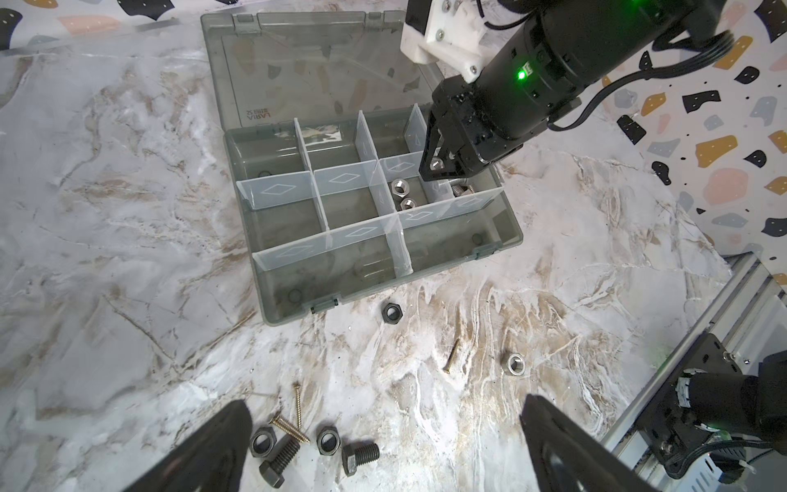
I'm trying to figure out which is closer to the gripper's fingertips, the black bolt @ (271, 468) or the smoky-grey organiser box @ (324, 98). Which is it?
the black bolt
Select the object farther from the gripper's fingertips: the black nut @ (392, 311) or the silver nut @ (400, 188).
the silver nut
